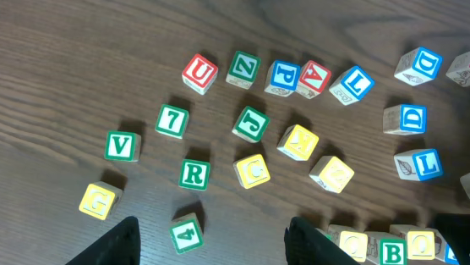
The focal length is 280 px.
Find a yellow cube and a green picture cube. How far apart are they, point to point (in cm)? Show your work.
Yellow cube: pixel (251, 168), depth ≈ 29.5 cm
Green picture cube: pixel (173, 115), depth ≈ 29.5 cm
Gap in the image plane ≈ 10.0 cm
Depth gap = 29.5 - 29.5 = 0.0 cm
Total distance = sqrt(gap in the image plane^2 + depth gap^2) = sqrt(10.0^2 + 0.0^2) = 10.0 cm
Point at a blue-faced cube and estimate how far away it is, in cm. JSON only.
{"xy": [420, 63], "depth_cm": 31.3}
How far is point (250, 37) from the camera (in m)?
0.338
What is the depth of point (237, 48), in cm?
33.7
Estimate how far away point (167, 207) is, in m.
0.317
